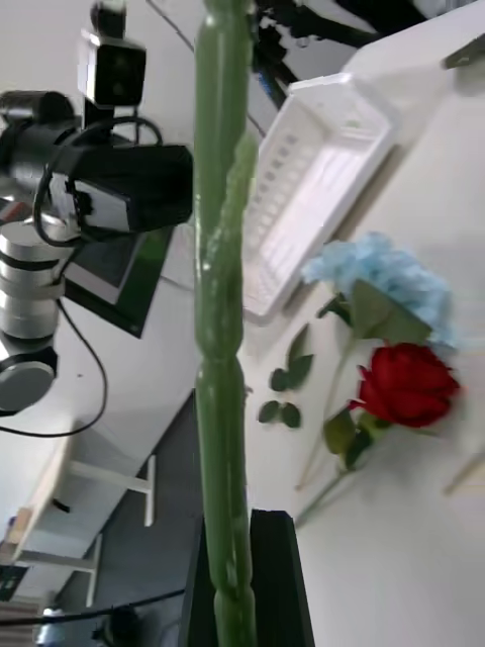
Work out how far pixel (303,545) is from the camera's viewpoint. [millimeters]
around 418 mm
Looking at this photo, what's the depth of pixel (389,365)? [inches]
around 12.8 in
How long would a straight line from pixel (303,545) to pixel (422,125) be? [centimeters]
around 54.7 cm
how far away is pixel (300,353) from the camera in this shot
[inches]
around 22.5 in
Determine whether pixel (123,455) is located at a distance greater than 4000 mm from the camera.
no
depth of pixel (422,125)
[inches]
around 20.9 in
